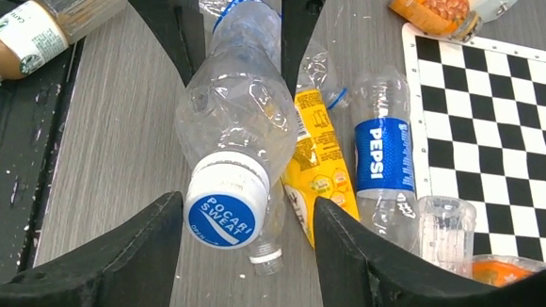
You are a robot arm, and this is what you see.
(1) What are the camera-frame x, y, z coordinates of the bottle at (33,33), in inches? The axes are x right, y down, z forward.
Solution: (-7.9, -4.5, 14.5)
